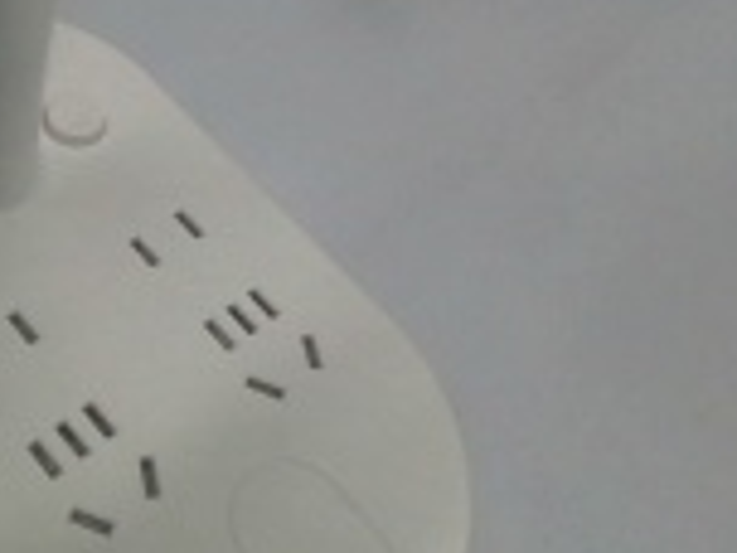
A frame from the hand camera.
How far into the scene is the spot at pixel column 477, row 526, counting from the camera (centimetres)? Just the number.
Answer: 25.0
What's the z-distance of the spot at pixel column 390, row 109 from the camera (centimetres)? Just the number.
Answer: 31.0
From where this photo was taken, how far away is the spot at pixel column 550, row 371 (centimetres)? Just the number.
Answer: 27.9
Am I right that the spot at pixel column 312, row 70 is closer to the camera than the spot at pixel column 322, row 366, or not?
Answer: no
